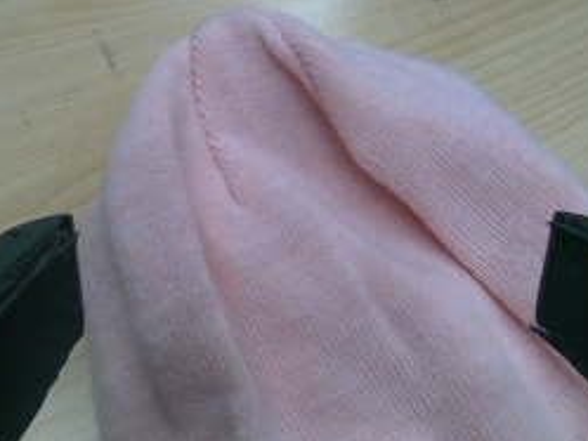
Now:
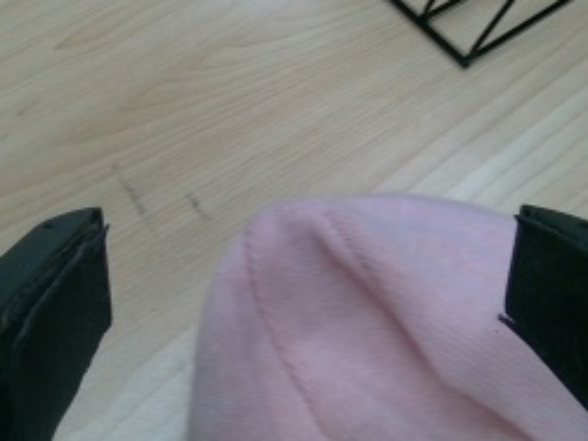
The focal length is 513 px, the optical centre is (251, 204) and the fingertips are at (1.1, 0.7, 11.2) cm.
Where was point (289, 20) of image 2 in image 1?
out of view
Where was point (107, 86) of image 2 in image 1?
out of view
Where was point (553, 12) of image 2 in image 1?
out of view
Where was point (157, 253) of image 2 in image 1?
[117, 96]
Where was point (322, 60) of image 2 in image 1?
out of view
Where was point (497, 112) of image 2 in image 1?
[461, 30]
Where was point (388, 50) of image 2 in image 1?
out of view
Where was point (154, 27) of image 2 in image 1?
out of view
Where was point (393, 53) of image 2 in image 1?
out of view
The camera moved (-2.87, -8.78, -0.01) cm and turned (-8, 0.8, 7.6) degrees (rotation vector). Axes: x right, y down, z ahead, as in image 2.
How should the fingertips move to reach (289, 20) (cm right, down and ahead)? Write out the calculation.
Match in image 1: out of view, so can't triangulate
Depth by eye ≈ 26.2 cm
Right of the camera = (x − centre x) × depth ÷ focal length = (289 − 251) × 26.2 ÷ 513 = 1.9 cm
Down from the camera = (y − centre y) × depth ÷ focal length = (20 − 204) × 26.2 ÷ 513 = -9.4 cm
From the fingertips = (right, down, depth) − fingertips = (1.9, -9.4, 26.2) − (1.1, 0.7, 11.2) = (0.8, -10.1, 15.0) cm
If I closed now, would that point be between the fingertips? no
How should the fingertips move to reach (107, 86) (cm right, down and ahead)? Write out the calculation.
Match in image 1: out of view, so can't triangulate
Depth by eye ≈ 24.8 cm
Right of the camera = (x − centre x) × depth ÷ focal length = (107 − 251) × 24.8 ÷ 513 = -7.0 cm
Down from the camera = (y − centre y) × depth ÷ focal length = (86 − 204) × 24.8 ÷ 513 = -5.7 cm
From the fingertips = (right, down, depth) − fingertips = (-7.0, -5.7, 24.8) − (1.1, 0.7, 11.2) = (-8.1, -6.4, 13.6) cm
If I closed now, would that point be between the fingertips? no
